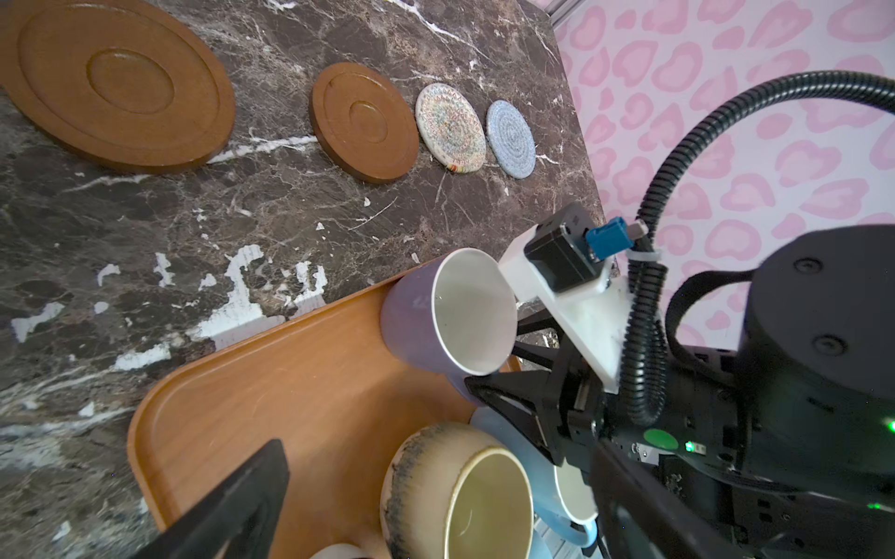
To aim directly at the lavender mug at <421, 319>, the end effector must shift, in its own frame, down.
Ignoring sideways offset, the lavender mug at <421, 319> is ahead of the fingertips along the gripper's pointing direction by 120mm.
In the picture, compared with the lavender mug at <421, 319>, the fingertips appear lower.
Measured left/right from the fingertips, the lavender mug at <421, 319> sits 8mm to the left.
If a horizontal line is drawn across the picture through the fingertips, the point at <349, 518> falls below it.
